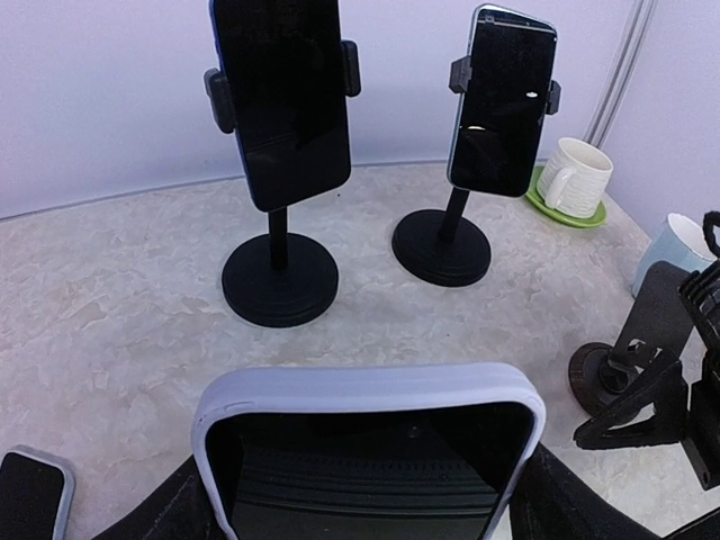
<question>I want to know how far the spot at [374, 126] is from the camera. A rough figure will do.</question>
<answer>It's about 54 cm away.</answer>
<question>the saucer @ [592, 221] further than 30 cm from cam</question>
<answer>yes</answer>
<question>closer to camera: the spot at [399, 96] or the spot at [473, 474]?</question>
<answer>That's the spot at [473, 474].</answer>
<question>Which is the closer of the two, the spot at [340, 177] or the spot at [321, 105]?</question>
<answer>It's the spot at [321, 105].</answer>
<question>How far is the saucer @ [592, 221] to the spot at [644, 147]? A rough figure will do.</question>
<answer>Estimated: 25 cm.</answer>
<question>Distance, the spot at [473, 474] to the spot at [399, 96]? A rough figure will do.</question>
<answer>approx 52 cm</answer>
